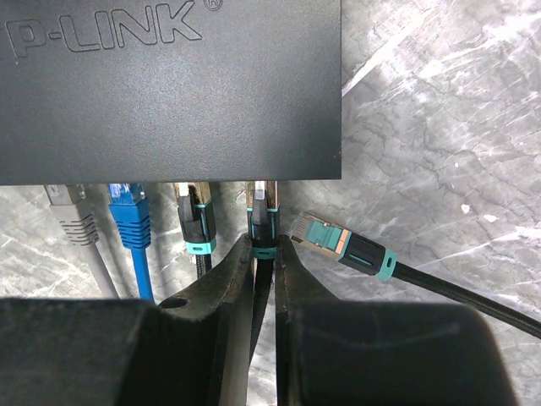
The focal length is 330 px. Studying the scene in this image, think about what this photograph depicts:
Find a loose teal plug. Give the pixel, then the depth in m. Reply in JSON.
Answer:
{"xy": [342, 244], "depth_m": 0.135}

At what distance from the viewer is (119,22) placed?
0.099 m

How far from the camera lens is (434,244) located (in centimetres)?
14.2

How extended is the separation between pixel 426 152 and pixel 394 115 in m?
0.020

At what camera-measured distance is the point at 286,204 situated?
0.144 m

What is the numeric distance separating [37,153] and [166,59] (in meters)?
0.059

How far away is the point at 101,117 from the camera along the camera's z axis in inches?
4.31

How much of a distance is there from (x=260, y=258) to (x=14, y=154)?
0.096 metres

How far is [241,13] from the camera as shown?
0.095 m

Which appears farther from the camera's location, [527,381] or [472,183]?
[527,381]

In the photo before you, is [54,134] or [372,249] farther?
[372,249]

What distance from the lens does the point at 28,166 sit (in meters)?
0.118

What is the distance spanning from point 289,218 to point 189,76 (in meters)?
0.072

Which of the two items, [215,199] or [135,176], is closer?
[135,176]

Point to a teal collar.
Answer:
(265,253)

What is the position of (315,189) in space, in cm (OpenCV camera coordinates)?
(1.6, -0.5, 14.0)

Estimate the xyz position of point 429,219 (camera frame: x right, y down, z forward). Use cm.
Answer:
(6.4, 0.8, 13.8)

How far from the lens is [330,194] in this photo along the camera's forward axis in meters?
0.140

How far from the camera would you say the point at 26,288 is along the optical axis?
18.2cm
